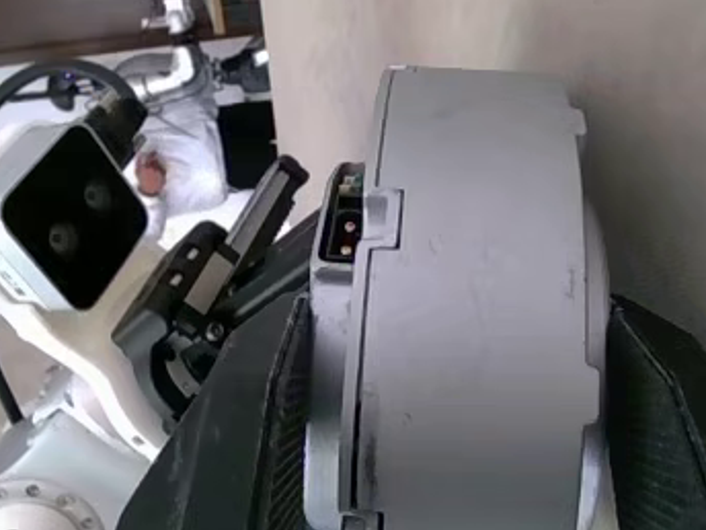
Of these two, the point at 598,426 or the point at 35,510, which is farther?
the point at 35,510

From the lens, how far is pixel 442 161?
9.4cm

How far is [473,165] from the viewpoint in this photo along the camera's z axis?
93mm

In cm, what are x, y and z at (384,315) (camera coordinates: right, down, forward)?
(0.3, 0.5, 8.5)

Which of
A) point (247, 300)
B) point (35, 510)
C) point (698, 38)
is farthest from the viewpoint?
point (35, 510)

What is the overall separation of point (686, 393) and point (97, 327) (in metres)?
0.167

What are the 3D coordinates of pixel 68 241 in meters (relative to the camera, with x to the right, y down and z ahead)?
(-0.073, -0.006, 0.208)

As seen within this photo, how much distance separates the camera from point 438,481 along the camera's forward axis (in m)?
0.083

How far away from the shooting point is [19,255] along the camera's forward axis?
19.7cm

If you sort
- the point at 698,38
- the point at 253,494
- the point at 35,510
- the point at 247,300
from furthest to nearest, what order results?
the point at 35,510, the point at 247,300, the point at 698,38, the point at 253,494

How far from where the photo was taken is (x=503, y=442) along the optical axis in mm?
82

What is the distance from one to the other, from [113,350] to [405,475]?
0.143m

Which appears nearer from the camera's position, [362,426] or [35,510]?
[362,426]

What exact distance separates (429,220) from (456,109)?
18 millimetres

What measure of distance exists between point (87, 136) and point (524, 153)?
6.22 inches

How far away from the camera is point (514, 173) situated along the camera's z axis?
0.091m

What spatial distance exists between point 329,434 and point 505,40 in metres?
0.107

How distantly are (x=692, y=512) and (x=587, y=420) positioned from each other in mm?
13

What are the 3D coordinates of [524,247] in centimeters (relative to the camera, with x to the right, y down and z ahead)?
(1.8, -0.2, 8.6)

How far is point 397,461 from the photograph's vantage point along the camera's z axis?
83 mm

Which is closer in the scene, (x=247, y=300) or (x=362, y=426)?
(x=362, y=426)

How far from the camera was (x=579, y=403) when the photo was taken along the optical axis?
0.081 meters

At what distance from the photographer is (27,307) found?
205 mm
